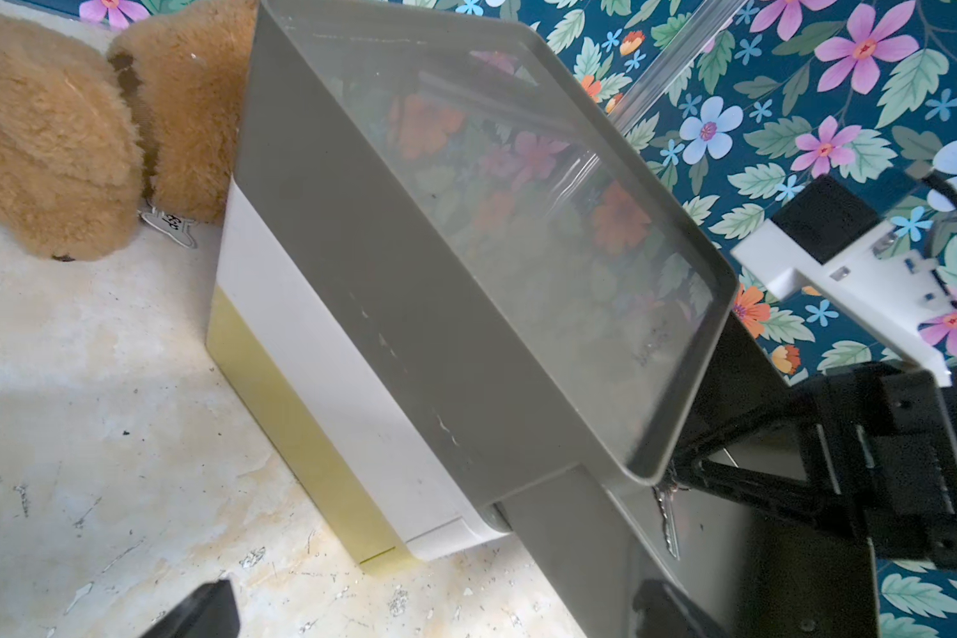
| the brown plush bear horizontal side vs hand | left |
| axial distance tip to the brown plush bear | 16.9 centimeters |
